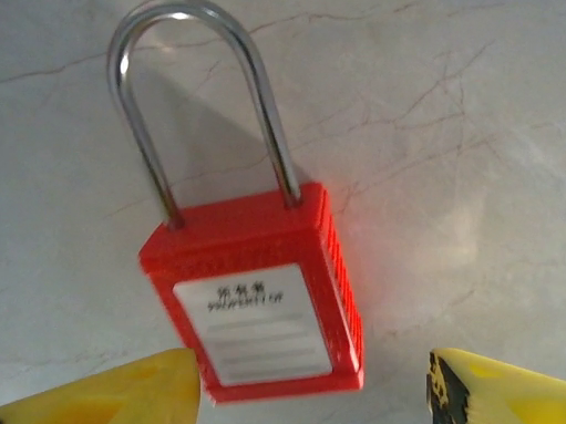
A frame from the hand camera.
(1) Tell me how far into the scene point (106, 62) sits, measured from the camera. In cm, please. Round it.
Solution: About 9 cm.
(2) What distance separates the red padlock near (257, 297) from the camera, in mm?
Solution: About 89 mm.
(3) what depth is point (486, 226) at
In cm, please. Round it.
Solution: About 10 cm.
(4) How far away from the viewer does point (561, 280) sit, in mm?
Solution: About 101 mm.
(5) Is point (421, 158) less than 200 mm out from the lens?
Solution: Yes.
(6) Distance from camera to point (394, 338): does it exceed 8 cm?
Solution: Yes.
